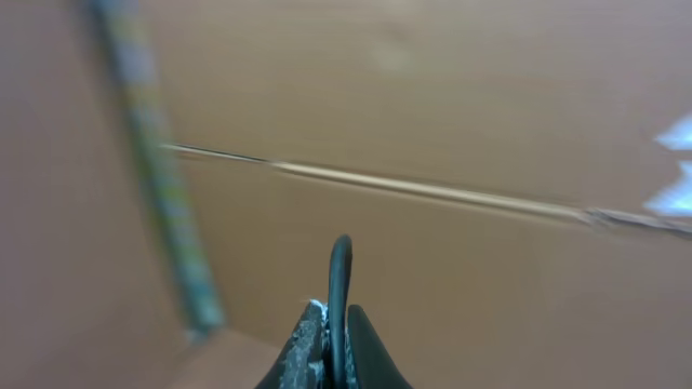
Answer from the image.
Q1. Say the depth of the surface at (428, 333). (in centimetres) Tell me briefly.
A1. Roughly 53.3 centimeters from the viewpoint.

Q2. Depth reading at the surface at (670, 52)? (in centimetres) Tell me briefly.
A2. I'd estimate 26.8 centimeters.

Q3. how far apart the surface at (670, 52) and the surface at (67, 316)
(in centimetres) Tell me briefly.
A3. It comes to 71.6 centimeters.

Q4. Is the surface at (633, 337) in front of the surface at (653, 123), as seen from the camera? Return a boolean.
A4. false

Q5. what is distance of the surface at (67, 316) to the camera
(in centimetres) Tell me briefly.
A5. Estimated at 47.4 centimeters.

